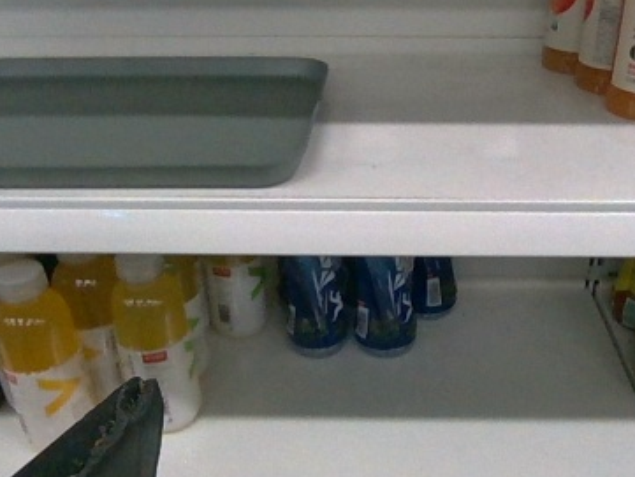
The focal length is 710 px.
1. Which one is farther, camera-wise: the spot at [479, 333] or the spot at [393, 101]?
the spot at [479, 333]
2. Compare the spot at [192, 447] with the spot at [97, 217]: which one is closer to the camera?
the spot at [97, 217]
3. Guess how far the spot at [454, 439] is from the lens. [centimeters] A rough figure will do.
around 67 centimeters
4. Need depth of the spot at [69, 384] from the camera. [centimeters] A rough figure will do.
around 64 centimeters
5. Please report the distance between the lens and the spot at [620, 407]. [centimeters] A rough figure will do.
around 69 centimeters
